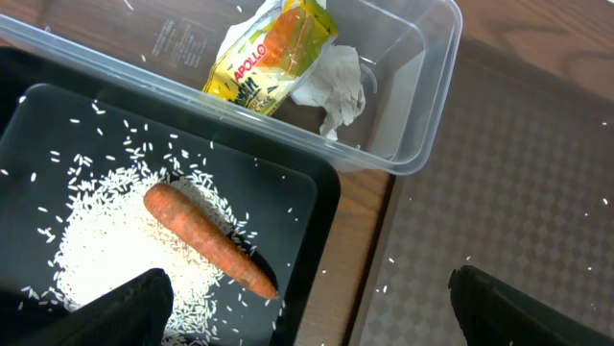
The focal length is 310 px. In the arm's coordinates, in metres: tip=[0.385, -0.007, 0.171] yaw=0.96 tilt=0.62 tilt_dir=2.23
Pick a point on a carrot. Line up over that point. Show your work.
Carrot: pixel (169, 205)
Where the gripper would land: (265, 239)
Offset right in the image: about -0.072 m
Offset up in the image: about 0.026 m
Image right, in the arm's axes = (cos(yaw), sin(yaw)) = (cos(0.96), sin(0.96)) = (0.574, 0.819)
Image up, in the arm's axes = (-sin(yaw), cos(yaw)) = (-0.819, 0.574)
Move = offset right * image right + offset up * image up = -0.072 * (0.574, 0.819) + 0.026 * (-0.819, 0.574) = (-0.063, -0.044) m
Goal = tip + move = (0.385, -0.007) + (-0.063, -0.044) = (0.322, -0.051) m
Length of the move = sqrt((-0.063)^2 + (-0.044)^2) = 0.077 m
Lined up before moving (within 0.02 m)? 0.077 >= 0.02, so no
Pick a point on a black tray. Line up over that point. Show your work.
Black tray: pixel (60, 90)
Where the gripper would land: (265, 239)
Offset right in the image: about -0.166 m
Offset up in the image: about 0.117 m
Image right, in the arm's axes = (cos(yaw), sin(yaw)) = (cos(0.96), sin(0.96)) = (0.574, 0.819)
Image up, in the arm's axes = (-sin(yaw), cos(yaw)) = (-0.819, 0.574)
Move = offset right * image right + offset up * image up = -0.166 * (0.574, 0.819) + 0.117 * (-0.819, 0.574) = (-0.191, -0.069) m
Goal = tip + move = (0.385, -0.007) + (-0.191, -0.069) = (0.194, -0.076) m
Length of the move = sqrt((-0.191)^2 + (-0.069)^2) = 0.203 m
Lined up before moving (within 0.02 m)? 0.203 >= 0.02, so no
